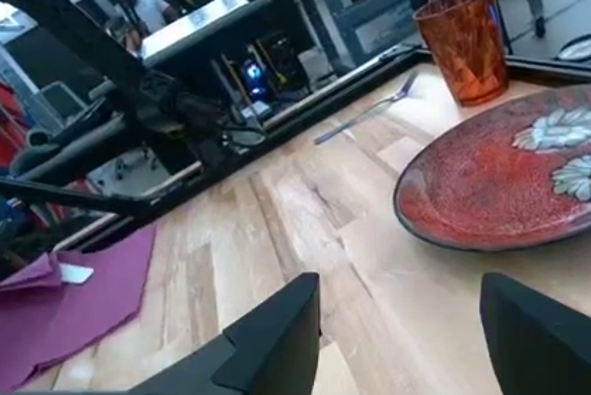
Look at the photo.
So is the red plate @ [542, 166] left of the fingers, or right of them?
right
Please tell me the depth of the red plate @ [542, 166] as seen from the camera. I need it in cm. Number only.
36.4
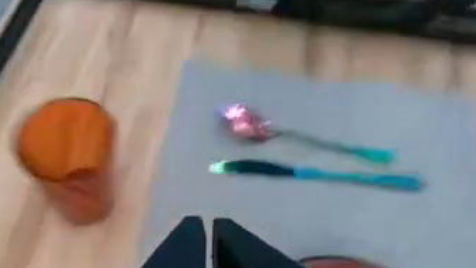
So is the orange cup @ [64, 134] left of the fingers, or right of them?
left
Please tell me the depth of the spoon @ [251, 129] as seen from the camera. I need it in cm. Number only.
54.2
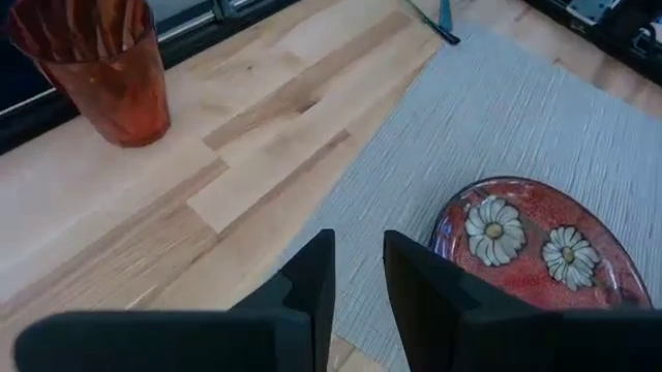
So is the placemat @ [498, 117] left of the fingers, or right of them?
right
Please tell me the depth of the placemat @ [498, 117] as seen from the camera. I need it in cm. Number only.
42.7
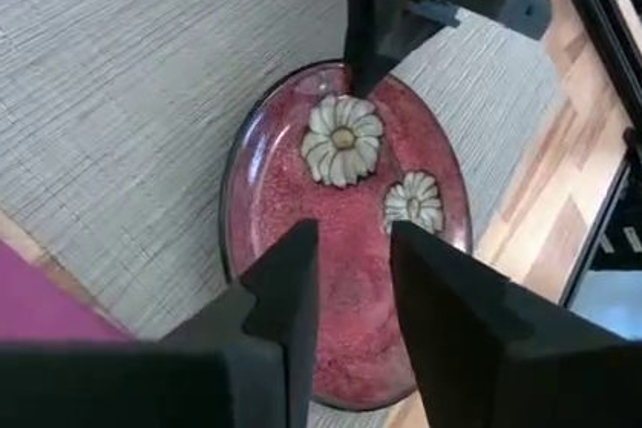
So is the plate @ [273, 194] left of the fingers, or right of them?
left
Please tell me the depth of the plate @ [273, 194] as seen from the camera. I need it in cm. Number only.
30.7
